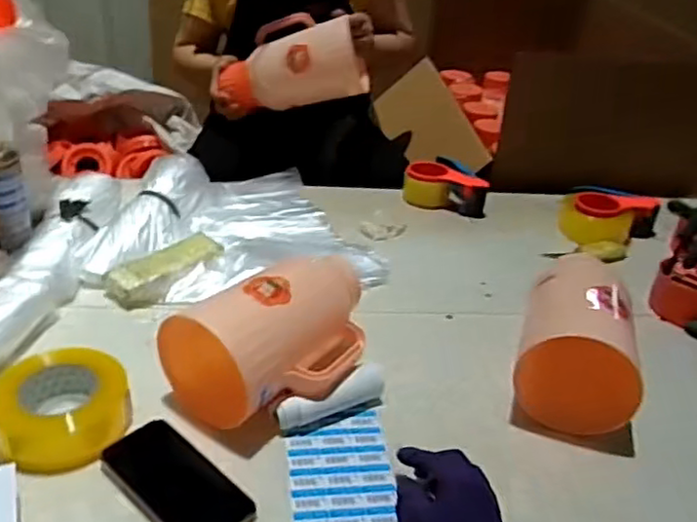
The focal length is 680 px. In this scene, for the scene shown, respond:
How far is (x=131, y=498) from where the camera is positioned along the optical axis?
669 mm

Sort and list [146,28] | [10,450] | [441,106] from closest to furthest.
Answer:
[10,450] < [441,106] < [146,28]

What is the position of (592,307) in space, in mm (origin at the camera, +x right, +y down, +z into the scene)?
(312, 59, 873)

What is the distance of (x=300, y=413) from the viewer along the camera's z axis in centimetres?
74.2

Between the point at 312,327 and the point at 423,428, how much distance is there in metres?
0.193

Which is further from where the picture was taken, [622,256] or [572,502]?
[622,256]

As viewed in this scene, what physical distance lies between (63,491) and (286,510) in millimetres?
217

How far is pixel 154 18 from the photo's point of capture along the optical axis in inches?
103.38

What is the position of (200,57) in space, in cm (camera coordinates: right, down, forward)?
(-31.9, -43.8, 147.0)

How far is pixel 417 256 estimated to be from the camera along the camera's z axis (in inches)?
42.60

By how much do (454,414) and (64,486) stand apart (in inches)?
17.12

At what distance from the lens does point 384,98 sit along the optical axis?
1909 mm

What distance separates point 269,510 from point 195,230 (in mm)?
538

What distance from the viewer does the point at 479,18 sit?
1.846m

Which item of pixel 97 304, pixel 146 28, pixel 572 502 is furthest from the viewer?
pixel 146 28

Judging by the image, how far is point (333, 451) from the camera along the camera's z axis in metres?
0.734

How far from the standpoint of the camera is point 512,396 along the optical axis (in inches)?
31.00

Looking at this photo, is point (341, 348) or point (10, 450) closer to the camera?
point (10, 450)

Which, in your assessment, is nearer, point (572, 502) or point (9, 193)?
point (572, 502)

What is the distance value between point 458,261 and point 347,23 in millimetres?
494

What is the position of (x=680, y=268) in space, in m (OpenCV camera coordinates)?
(0.478, 0.011, 0.981)

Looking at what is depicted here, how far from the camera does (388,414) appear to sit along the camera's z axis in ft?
2.670

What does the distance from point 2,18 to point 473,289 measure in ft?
2.711
